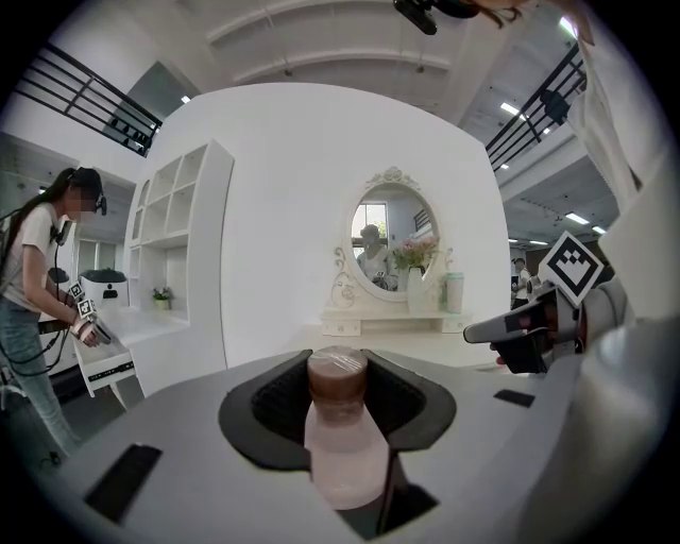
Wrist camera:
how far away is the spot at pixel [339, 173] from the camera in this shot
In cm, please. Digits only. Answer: 82
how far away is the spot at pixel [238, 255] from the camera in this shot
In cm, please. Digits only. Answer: 89
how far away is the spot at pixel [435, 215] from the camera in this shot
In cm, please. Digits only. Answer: 76
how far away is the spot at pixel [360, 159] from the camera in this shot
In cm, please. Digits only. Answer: 81
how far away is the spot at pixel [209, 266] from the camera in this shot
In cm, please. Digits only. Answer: 81
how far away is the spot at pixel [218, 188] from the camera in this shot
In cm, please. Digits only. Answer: 82
